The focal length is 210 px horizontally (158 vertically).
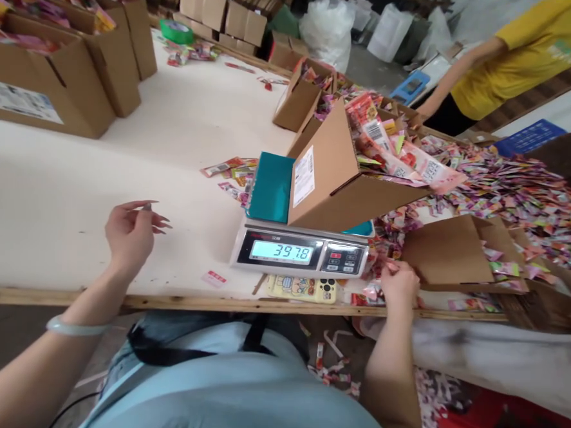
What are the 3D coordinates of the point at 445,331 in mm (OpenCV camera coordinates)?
(548, 530, 693)

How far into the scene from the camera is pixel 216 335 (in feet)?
1.079

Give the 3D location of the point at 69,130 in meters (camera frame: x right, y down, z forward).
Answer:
(-0.425, -0.218, 0.411)

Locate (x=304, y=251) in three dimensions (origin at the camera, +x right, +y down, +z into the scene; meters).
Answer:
(0.036, 0.095, 0.392)

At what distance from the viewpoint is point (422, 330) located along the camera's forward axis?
74.8 cm

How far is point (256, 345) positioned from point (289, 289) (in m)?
0.123

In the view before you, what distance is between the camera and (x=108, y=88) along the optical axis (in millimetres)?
420

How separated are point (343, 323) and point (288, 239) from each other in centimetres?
101.3

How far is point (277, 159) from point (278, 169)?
1.26 inches

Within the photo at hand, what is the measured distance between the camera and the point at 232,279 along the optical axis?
387 millimetres

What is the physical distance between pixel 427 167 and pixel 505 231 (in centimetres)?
44.5

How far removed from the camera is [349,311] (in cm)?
40.1

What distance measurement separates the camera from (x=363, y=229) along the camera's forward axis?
0.415m

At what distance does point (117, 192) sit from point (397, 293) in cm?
60.9

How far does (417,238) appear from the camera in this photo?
52.1 cm

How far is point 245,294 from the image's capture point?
0.385m

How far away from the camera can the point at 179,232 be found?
1.366 ft

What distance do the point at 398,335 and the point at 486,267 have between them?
0.233 m
